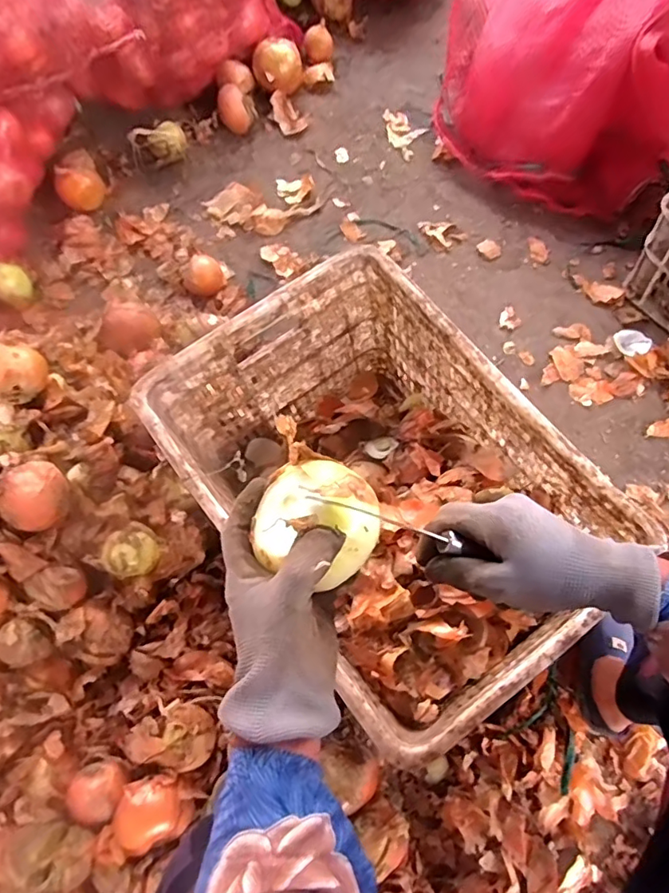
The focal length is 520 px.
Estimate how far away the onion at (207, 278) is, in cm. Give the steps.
Endpoints: (204, 254), (204, 299)
Physical span ≈ 8.2 cm
Apparent span = 299 − 254 = 45 px
Depth = focal length × physical span / apparent span = 520 × 8.2 / 45 = 94.8 cm
